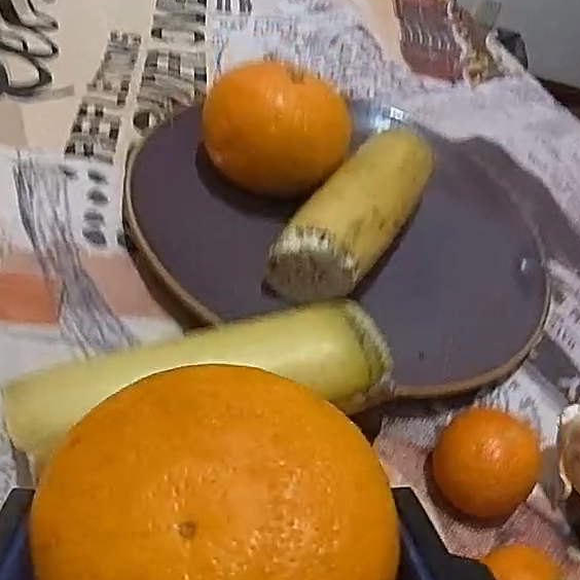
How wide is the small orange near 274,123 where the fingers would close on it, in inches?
2.6 inches.
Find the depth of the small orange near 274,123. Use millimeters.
251 millimeters.
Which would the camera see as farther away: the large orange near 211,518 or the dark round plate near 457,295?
The dark round plate.
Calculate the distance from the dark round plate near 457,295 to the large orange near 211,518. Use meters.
0.214 meters.
